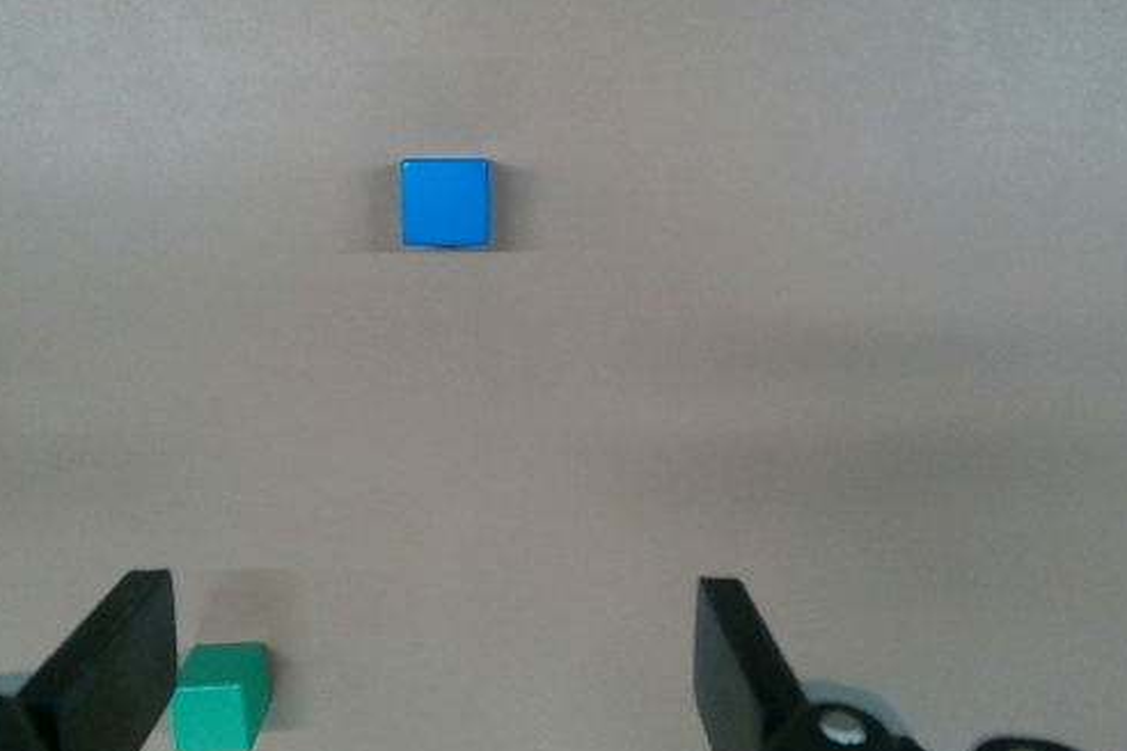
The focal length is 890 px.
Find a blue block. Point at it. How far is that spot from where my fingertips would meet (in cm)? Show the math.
Where the fingertips would meet: at (444, 598), depth ≈ 16.4 cm
Blue block: at (443, 191), depth ≈ 50.9 cm
Forward = object depth - fingertip depth = 50.9 - 16.4 = 34.5 cm
Right of the fingertips ≈ -2.3 cm
Down from the fingertips ≈ -10.8 cm
Total distance = √(forward² + right² + down²) = √(34.5² + (-2.3)² + (-10.8)²) = 36.2 cm
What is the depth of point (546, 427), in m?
0.580
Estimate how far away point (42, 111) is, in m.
0.554
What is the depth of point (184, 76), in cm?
55.0
